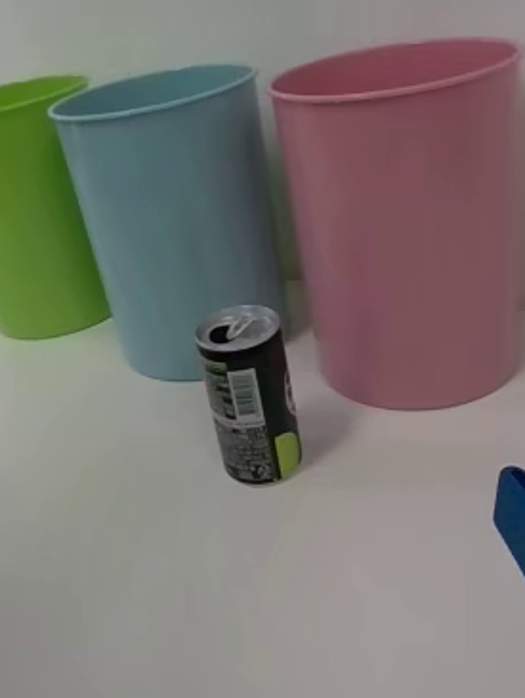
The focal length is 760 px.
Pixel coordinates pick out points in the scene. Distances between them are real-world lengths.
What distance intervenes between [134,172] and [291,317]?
0.705 ft

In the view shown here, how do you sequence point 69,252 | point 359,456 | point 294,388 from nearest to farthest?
1. point 359,456
2. point 294,388
3. point 69,252

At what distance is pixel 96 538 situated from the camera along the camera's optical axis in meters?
0.464

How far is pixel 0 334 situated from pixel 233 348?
1.280 ft

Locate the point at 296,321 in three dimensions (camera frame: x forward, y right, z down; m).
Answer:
(0.666, 0.029, -0.025)

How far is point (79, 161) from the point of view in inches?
21.00

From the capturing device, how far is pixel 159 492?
1.618ft

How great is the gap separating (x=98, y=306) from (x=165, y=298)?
169mm

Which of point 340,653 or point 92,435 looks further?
point 92,435

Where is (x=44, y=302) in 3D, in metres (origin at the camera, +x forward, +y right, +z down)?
(0.694, -0.205, -0.044)

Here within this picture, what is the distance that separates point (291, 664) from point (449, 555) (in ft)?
0.342

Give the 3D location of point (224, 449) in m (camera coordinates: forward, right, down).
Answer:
(0.482, -0.025, 0.062)

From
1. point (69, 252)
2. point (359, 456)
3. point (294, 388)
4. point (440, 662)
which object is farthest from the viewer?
point (69, 252)

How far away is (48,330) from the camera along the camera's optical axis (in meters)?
0.710

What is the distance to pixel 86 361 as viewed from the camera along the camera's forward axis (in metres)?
0.662

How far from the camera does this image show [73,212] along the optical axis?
2.195ft

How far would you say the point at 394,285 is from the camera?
48.1cm

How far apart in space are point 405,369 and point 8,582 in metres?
0.282

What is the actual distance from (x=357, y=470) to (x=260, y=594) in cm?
11.0

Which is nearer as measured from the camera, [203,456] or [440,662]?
[440,662]

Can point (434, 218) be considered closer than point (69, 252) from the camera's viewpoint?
Yes

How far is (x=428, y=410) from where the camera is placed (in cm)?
52.5

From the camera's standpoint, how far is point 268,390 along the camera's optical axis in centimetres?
44.9
